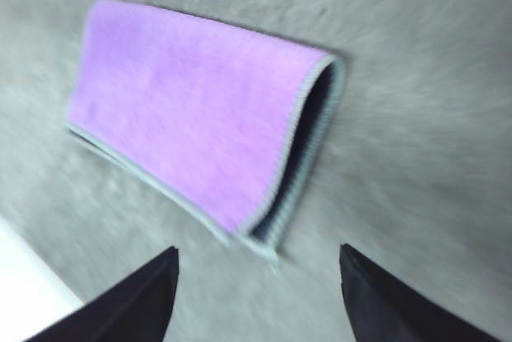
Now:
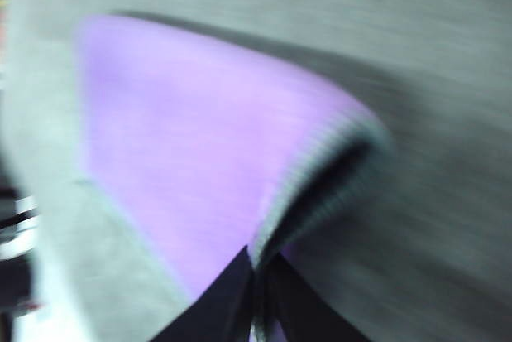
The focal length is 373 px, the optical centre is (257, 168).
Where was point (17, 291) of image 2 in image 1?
out of view
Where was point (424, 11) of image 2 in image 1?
[347, 18]
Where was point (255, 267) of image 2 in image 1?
on the gripper
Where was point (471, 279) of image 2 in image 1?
[364, 138]
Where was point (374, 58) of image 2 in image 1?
[321, 39]
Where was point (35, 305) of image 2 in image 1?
out of view
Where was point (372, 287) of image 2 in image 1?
[316, 155]
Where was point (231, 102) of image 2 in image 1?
[233, 61]
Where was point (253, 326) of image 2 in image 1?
on the gripper
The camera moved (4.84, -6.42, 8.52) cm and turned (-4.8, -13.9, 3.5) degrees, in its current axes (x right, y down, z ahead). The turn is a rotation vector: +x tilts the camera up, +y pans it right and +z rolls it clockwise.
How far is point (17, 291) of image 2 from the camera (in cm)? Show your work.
In image 1: out of view, so can't triangulate
Depth by eye ~ 41.6 cm
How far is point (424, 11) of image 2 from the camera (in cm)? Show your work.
In image 1: (347, 18)
Lens distortion: small
Without the rotation = (347, 18) rotated by (4.8, 13.9, -3.5) degrees = (445, -45)
Parallax in y = -45 - 11 = -56 px
Pixels from centre = -45 - 168 = -213 px
Depth = (focal length * move down - pixels from centre * move ahead) / parallax = (373 * (-6.42) - (-213) * 8.52) / (-56) = (-2394.66 - (-1814.76)) / (-56) = -579.9 / (-56) = 10.4 cm
